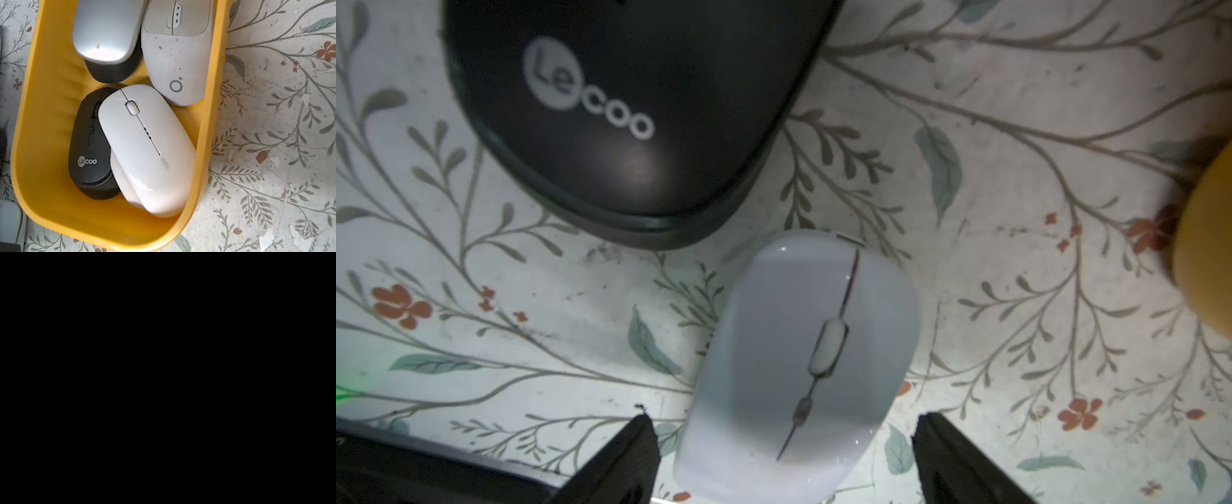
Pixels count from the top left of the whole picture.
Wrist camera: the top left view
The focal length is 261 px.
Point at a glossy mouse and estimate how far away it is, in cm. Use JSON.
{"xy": [146, 149], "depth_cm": 19.9}
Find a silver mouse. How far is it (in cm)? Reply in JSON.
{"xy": [113, 8], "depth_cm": 21.6}
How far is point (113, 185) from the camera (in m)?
0.224
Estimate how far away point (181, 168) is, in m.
0.194
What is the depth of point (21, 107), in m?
0.219
